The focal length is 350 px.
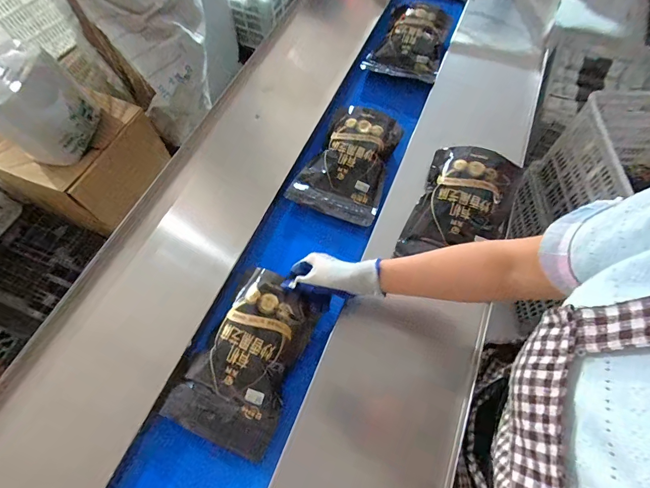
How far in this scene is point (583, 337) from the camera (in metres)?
0.223

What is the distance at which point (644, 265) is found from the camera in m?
0.213

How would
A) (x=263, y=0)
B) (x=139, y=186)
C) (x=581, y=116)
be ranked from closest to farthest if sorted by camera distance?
1. (x=581, y=116)
2. (x=139, y=186)
3. (x=263, y=0)

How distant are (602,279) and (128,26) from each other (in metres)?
1.261

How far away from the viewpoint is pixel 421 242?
0.593 meters

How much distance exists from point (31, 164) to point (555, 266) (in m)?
1.437

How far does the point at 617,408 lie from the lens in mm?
197

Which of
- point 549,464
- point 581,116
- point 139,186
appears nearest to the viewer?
point 549,464

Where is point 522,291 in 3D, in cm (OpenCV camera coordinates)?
(22.4, 5.4, 39.3)

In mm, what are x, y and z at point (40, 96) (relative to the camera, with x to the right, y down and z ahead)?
(-805, -418, 992)

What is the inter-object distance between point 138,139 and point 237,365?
1053 mm

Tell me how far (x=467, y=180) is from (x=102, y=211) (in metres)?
1.151

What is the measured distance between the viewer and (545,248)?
0.329 metres

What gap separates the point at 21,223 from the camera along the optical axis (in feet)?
4.402

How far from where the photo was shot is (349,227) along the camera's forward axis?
63.7 centimetres

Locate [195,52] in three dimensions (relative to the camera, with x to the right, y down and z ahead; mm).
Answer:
(-429, -634, 1153)

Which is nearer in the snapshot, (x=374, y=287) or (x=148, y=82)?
(x=374, y=287)

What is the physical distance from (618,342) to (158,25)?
1.287 metres

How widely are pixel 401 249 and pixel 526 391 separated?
367mm

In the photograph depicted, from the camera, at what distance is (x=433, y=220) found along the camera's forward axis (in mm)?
585

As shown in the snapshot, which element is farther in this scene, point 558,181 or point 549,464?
point 558,181

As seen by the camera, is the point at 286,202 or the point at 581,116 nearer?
the point at 286,202

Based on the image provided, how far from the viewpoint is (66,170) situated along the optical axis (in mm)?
1101
